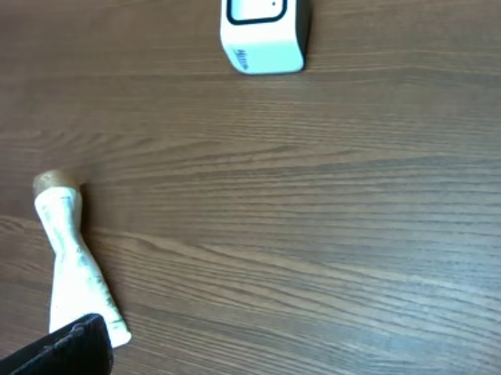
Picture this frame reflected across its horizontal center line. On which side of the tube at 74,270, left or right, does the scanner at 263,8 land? right
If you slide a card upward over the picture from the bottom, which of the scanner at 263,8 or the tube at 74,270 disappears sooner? the tube
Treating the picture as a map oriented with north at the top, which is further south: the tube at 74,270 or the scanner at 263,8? the tube
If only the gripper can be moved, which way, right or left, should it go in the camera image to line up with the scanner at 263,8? left
